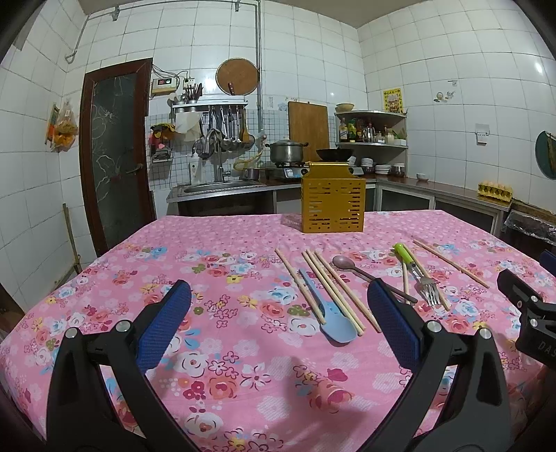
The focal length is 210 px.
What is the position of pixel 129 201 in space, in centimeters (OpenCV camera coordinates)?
(-118.5, -15.8, 141.9)

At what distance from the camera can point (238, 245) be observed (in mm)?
446

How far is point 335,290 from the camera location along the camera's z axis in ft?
0.91

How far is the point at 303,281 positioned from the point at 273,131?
1682 mm

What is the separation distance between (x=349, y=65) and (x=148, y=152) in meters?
2.27

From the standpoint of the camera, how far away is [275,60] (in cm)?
156.9

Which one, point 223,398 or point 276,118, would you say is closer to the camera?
point 223,398

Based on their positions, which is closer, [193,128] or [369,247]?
[369,247]

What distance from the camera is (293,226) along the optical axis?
1.815 ft

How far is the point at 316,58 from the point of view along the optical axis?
1.71 m

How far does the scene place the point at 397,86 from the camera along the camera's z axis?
166.3cm

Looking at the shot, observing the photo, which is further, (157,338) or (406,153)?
(406,153)

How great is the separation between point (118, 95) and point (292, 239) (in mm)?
1803

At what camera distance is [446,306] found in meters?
0.20

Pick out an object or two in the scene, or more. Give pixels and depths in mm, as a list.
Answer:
- pink tabletop (243, 348): 188 mm

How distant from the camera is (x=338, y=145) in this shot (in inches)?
81.02

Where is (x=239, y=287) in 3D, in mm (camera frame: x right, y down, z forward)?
(-56, 95, 298)

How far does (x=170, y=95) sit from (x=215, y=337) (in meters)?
1.74
